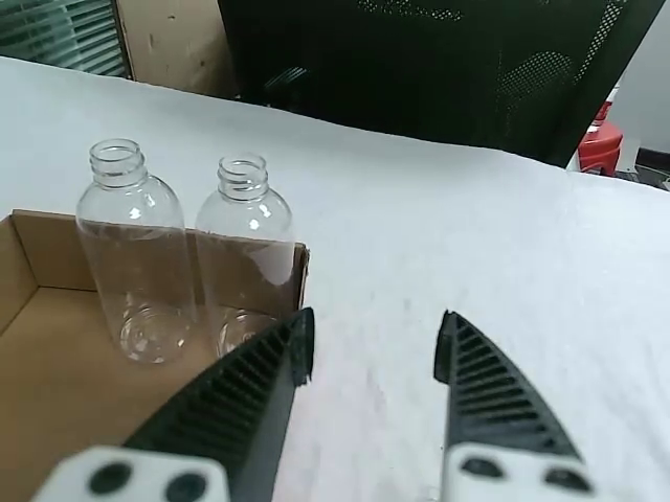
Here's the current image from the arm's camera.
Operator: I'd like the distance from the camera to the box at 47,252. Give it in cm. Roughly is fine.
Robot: approximately 26 cm
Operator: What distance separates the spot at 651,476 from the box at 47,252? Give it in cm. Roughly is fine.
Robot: approximately 32 cm
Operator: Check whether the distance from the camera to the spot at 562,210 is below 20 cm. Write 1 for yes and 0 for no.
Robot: 0
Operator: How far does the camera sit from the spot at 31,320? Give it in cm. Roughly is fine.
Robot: approximately 25 cm
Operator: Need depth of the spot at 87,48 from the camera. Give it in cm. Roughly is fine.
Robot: approximately 94 cm
